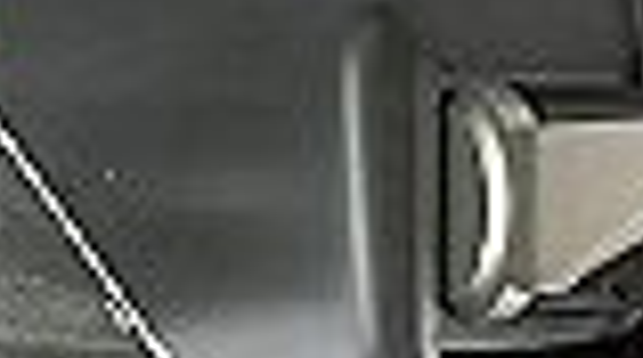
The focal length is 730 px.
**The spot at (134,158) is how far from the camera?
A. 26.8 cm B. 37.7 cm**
B

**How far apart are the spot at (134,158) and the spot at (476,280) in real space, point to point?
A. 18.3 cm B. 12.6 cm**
A

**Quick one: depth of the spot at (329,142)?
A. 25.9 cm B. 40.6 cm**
B

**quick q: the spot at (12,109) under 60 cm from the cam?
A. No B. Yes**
B

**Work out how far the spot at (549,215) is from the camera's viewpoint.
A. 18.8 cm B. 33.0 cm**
B

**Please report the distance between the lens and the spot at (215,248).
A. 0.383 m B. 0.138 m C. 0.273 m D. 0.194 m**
A

